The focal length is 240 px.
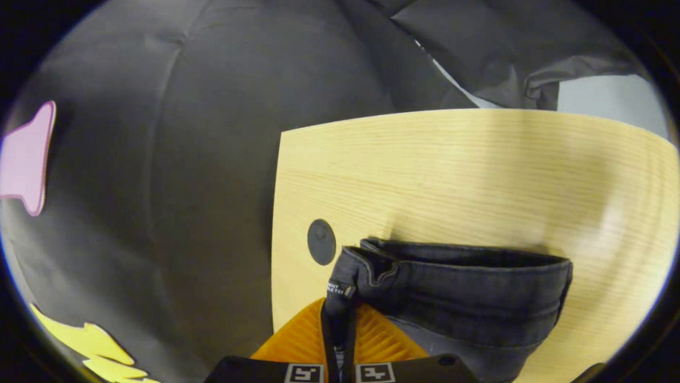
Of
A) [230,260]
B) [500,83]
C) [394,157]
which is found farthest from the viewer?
[500,83]

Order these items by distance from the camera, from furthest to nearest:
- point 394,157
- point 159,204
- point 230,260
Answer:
point 230,260 > point 159,204 > point 394,157

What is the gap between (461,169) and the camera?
0.142 meters

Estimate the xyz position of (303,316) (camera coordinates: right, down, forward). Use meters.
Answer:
(-0.020, 0.078, 0.110)

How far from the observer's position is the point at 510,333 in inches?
3.39

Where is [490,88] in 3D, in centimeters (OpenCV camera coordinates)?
(49.8, -39.6, 57.8)

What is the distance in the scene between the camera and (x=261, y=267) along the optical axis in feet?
1.275

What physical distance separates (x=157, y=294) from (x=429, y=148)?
16.36 inches

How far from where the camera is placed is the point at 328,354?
0.074 m

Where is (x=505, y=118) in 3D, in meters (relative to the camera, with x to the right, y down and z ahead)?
(0.106, -0.056, 0.115)

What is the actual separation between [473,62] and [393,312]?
734mm

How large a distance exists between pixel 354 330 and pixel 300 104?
36.8cm

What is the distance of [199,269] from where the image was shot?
0.300 meters

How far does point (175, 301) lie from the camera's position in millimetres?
262

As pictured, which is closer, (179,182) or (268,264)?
(179,182)

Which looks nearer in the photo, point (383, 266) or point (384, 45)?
point (383, 266)

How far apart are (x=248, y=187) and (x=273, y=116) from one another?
0.140 m

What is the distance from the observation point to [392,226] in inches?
7.42

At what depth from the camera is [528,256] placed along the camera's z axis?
96 millimetres

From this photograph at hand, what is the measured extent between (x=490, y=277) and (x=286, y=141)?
1.117ft

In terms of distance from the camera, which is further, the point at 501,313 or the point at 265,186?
the point at 265,186

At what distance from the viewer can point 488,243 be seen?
0.123 m

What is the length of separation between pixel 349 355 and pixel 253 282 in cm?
36.0
